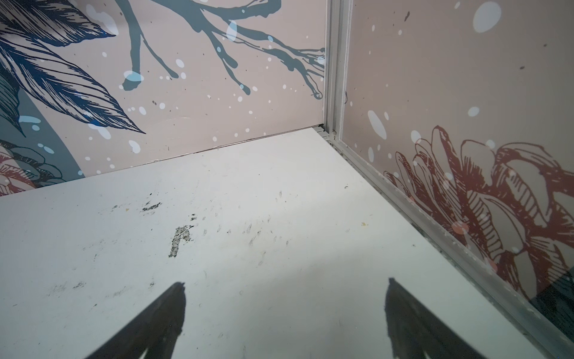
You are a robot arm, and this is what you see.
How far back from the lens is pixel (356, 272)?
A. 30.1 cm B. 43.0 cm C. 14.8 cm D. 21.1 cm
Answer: D
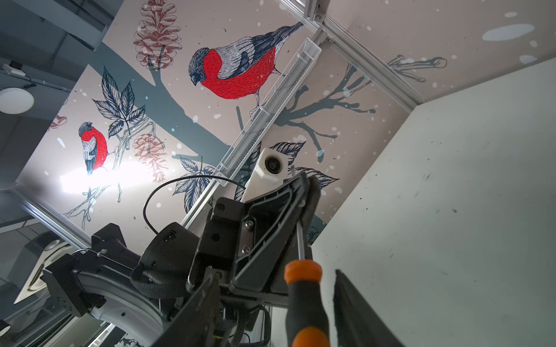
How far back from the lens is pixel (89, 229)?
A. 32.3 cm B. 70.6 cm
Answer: B
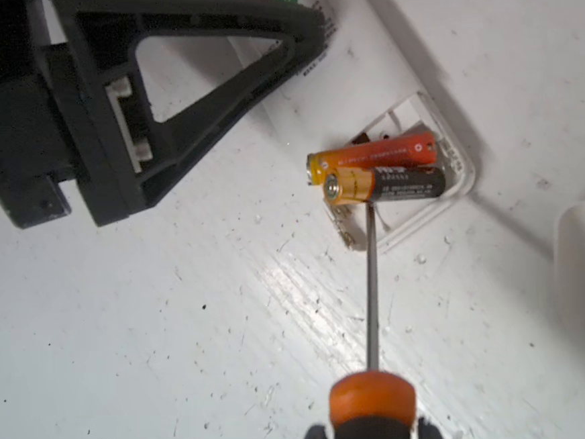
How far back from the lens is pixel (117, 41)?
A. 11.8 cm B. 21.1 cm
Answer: A
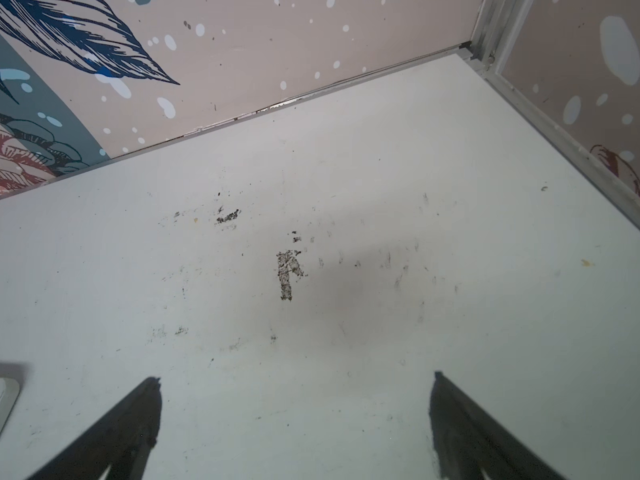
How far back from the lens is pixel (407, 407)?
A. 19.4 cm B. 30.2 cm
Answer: A
